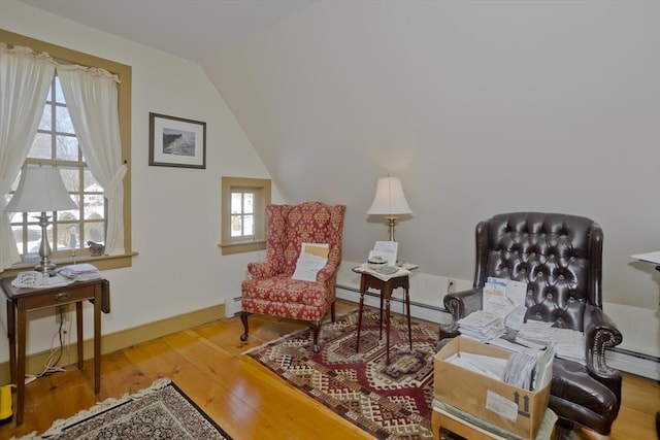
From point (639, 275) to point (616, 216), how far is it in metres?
0.47

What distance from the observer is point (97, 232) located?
9.00 feet

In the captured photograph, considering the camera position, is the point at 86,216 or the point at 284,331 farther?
the point at 284,331

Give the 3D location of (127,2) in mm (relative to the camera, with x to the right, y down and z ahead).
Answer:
(-1356, -1457, 2240)

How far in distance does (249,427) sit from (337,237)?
5.91ft

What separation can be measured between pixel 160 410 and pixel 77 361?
1.04 metres

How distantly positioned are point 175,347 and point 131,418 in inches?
36.6

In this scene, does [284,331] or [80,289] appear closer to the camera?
[80,289]

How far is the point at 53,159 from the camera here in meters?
2.49

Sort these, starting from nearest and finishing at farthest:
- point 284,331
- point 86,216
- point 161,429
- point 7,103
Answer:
point 161,429
point 7,103
point 86,216
point 284,331

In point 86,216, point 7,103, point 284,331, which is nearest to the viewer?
point 7,103

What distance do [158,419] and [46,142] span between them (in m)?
2.11

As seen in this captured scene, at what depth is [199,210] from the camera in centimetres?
333

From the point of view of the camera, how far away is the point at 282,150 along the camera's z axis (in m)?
3.59

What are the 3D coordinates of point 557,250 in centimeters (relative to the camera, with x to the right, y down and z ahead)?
(152, 21, 224)

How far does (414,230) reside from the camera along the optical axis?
326cm

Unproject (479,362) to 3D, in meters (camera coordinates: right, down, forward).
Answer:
(0.73, 0.70, 1.64)

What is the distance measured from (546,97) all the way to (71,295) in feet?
10.4

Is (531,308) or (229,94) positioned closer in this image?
(531,308)

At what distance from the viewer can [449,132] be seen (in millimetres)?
2473

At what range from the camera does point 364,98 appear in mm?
2625

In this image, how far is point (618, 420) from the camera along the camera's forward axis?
1.96 metres

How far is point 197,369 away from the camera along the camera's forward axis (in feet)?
8.17
